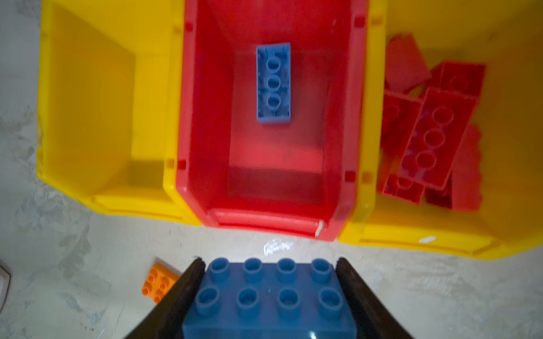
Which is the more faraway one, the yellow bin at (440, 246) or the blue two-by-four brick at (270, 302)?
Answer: the yellow bin
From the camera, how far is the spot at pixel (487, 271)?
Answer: approx. 17.8 cm
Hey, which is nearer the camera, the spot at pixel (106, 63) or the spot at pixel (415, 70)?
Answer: the spot at pixel (415, 70)
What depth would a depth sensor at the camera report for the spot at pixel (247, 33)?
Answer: approx. 17.4 cm
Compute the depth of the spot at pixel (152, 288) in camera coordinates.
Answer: approx. 21.6 cm
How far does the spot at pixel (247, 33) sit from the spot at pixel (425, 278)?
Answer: approx. 27.6 cm
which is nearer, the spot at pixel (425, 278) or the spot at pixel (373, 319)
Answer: the spot at pixel (373, 319)
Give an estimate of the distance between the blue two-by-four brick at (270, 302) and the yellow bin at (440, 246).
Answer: approx. 15.7 cm
